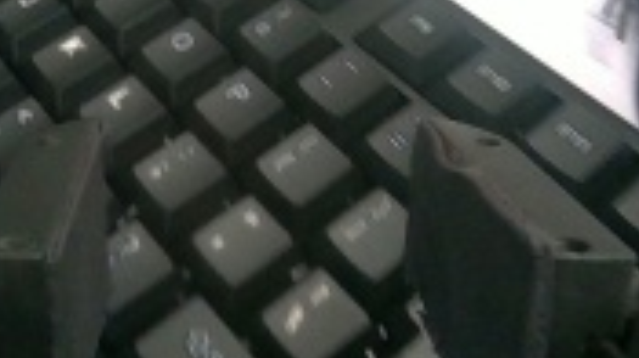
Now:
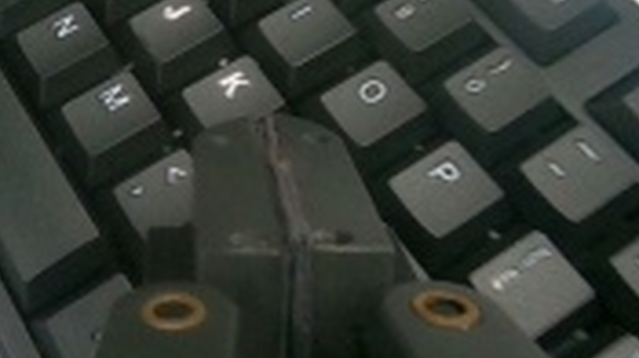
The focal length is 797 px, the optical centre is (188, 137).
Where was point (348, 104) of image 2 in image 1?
[164, 51]
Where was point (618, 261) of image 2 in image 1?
[372, 137]
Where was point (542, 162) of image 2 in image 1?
[315, 78]
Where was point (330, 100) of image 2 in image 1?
[150, 50]
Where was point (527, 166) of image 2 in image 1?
[303, 81]
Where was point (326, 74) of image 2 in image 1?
[148, 33]
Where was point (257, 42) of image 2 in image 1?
[92, 15]
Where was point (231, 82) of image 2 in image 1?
[71, 46]
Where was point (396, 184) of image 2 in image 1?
[200, 105]
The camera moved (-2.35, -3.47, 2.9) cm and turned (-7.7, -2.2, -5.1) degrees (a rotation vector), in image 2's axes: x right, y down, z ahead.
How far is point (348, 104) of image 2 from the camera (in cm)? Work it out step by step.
Match in image 1: (164, 51)
Lens distortion: small
Corrected for the turn = (164, 51) rotated by (7.7, 2.2, 5.1) degrees = (207, -60)
Shift in y = -60 - 104 = -164 px
Pixels from centre = -60 - 137 = -197 px
Depth = (focal length * move down - pixels from centre * move ahead) / shift = (797 * (-3.47) - (-197) * 2.9) / (-164) = (-2765.59 - (-571.3)) / (-164) = -2194.29 / (-164) = 13.4 cm
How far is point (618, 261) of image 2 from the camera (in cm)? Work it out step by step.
Match in image 1: (372, 137)
Lens distortion: small
Corrected for the turn = (372, 137) rotated by (7.7, 2.2, 5.1) degrees = (410, 47)
Shift in y = 47 - 261 = -214 px
Pixels from centre = 47 - 137 = -90 px
Depth = (focal length * move down - pixels from centre * move ahead) / shift = (797 * (-3.47) - (-90) * 2.9) / (-214) = (-2765.59 - (-261)) / (-214) = -2504.59 / (-214) = 11.7 cm
